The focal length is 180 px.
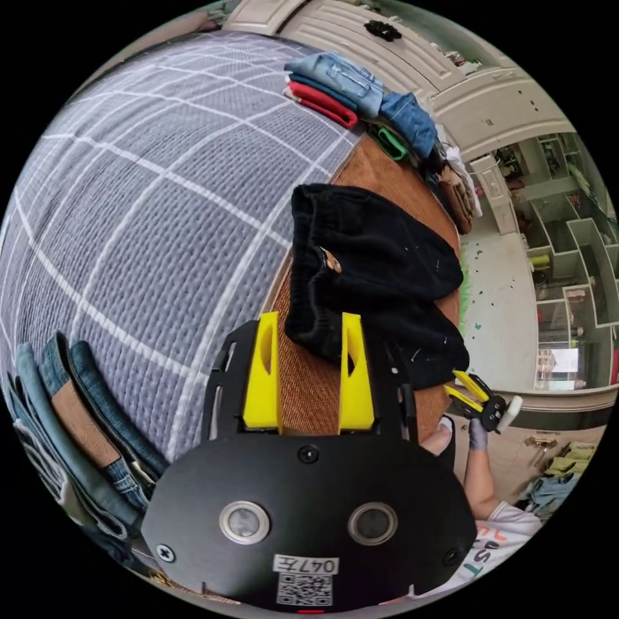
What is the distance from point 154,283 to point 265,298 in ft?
0.499

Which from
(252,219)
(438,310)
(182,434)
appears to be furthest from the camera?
(438,310)

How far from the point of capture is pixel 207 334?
202mm

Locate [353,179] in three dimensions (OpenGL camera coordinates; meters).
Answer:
(0.107, 0.337, -0.372)

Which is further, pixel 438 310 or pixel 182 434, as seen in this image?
pixel 438 310

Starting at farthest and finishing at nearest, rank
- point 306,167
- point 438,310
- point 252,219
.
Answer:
1. point 438,310
2. point 306,167
3. point 252,219

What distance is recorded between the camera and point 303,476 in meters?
0.041

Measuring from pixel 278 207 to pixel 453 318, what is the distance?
71.9 centimetres

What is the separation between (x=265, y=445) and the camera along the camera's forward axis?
48 millimetres

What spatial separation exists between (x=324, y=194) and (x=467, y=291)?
6.472 ft

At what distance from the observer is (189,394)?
0.179m

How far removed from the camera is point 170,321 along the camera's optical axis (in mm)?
180

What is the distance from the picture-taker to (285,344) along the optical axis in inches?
9.99

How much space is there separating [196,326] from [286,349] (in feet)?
0.411

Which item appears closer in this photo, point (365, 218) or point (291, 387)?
point (291, 387)

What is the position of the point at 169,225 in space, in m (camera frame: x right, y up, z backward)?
(-0.191, 0.120, -0.182)

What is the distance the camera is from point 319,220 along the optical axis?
0.276m

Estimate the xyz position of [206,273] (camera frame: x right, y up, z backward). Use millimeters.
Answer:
(-136, 52, -207)

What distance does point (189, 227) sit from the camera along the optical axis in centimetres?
19.6

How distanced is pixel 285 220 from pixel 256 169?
0.115 m

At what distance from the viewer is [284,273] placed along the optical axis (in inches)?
10.19

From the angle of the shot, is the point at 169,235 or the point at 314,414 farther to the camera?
the point at 314,414

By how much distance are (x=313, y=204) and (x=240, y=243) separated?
0.449 ft
